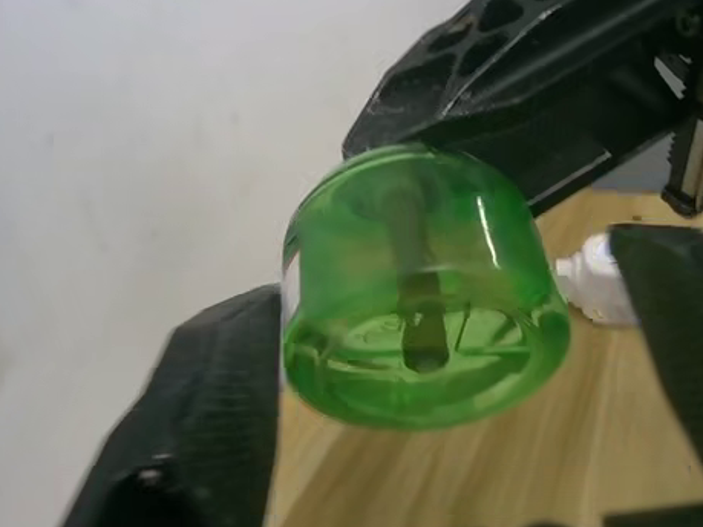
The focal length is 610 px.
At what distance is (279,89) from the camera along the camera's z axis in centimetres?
39.4

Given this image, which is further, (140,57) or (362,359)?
(140,57)

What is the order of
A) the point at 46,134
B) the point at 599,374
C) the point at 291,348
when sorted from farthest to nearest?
the point at 599,374 → the point at 46,134 → the point at 291,348

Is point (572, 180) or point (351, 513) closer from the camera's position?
point (572, 180)

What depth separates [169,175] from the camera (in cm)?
32.4

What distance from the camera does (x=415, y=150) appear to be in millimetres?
94

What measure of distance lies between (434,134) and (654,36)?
4.5 centimetres

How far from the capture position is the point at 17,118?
0.809 ft

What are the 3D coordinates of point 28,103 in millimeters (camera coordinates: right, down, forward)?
(-130, -64, 249)

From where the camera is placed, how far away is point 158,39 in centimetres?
30.1

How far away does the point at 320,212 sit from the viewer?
0.10m

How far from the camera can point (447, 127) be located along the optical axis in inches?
3.72

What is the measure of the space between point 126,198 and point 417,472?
200mm

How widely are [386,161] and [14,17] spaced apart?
213mm

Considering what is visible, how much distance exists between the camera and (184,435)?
6.7 centimetres

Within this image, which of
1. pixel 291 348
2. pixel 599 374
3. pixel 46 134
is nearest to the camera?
pixel 291 348

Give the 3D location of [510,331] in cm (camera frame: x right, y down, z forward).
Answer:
(2.5, 1.1, 9.3)

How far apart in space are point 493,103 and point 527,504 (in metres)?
0.25

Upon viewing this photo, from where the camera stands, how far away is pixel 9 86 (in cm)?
24.1

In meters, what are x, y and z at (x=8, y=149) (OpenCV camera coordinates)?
(-0.135, -0.045, 0.246)

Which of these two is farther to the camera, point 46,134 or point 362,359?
point 46,134

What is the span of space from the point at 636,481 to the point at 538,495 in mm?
48

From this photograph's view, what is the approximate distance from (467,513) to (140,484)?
0.831ft
